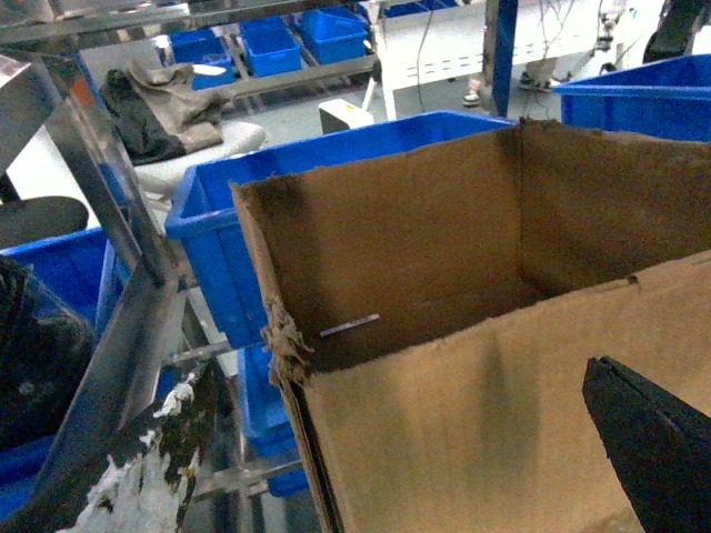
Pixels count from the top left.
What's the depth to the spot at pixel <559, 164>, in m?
0.432
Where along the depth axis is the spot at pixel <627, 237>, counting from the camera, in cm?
37.9
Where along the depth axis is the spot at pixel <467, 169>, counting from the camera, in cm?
46.7
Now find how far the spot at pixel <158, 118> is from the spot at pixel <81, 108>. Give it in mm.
675
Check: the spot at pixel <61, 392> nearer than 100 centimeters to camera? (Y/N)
Y
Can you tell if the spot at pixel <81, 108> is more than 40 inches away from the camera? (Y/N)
N
